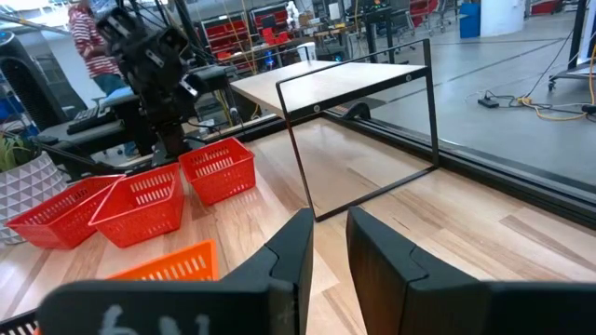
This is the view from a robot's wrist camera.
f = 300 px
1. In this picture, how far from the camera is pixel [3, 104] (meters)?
1.37
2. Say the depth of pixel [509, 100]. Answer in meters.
2.88
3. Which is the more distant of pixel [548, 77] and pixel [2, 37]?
pixel [548, 77]
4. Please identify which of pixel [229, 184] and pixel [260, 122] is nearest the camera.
pixel [229, 184]
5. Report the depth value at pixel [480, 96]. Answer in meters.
3.15
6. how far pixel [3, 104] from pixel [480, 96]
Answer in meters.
3.72
